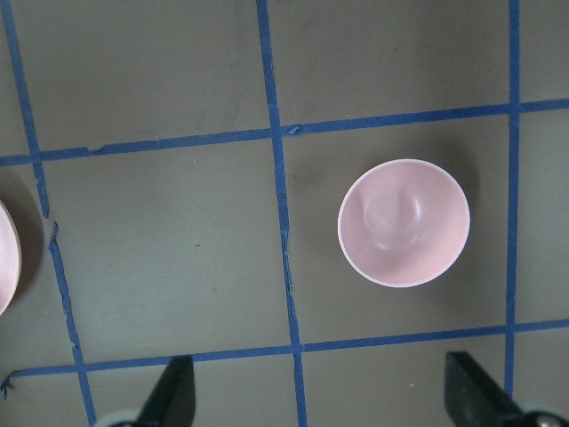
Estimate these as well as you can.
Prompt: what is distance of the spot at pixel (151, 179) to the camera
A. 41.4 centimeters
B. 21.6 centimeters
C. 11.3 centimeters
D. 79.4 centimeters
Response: A

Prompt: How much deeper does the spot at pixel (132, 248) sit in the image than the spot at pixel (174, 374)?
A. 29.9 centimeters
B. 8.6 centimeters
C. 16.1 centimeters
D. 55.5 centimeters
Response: A

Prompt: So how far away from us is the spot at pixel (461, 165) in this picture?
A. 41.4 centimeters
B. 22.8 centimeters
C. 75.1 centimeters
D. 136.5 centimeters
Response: A

